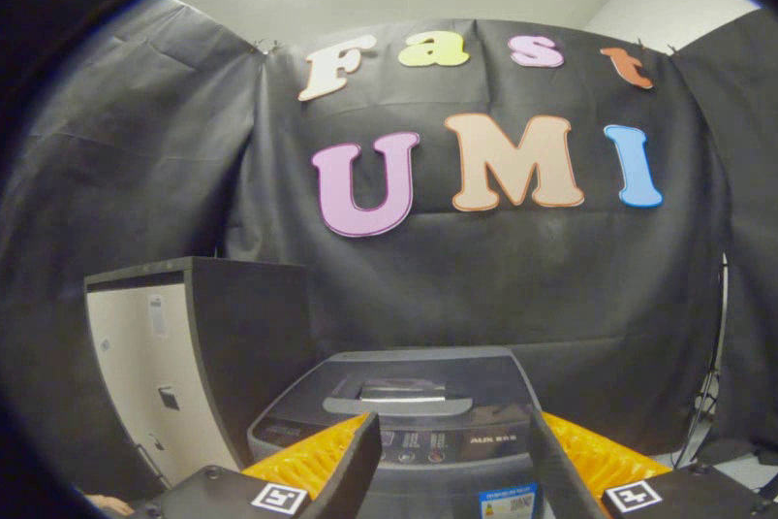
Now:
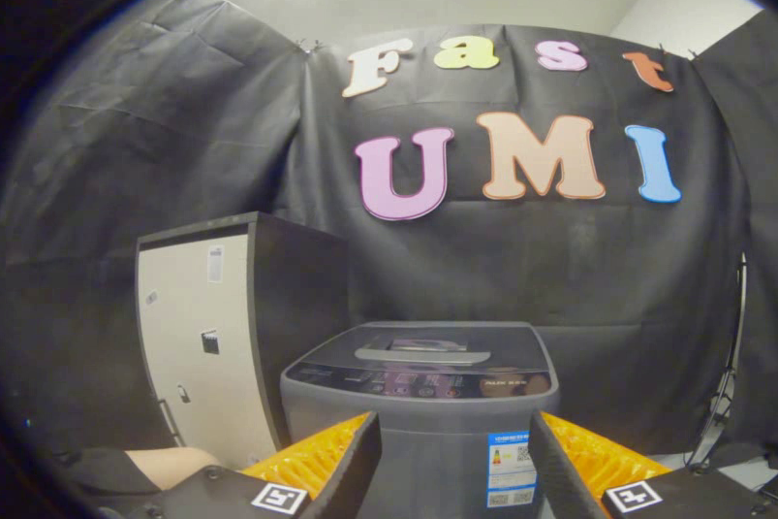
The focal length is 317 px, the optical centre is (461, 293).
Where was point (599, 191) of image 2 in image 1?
[577, 198]
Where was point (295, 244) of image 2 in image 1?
[242, 285]
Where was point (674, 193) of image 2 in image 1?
[656, 197]
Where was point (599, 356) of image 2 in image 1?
[582, 371]
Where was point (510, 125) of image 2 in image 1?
[481, 128]
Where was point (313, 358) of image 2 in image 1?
[279, 410]
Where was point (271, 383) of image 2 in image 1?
[238, 441]
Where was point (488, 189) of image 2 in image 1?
[459, 200]
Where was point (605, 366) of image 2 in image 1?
[588, 381]
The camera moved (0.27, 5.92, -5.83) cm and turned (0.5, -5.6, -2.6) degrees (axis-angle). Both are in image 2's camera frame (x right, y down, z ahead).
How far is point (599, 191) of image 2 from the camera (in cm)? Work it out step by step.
Same point in image 1: (577, 198)
Lens distortion: too large to triangulate
Depth by eye ≈ 74.5 cm
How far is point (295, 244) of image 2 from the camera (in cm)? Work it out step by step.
Same point in image 1: (242, 285)
Lens distortion: too large to triangulate
Depth by eye ≈ 41.9 cm
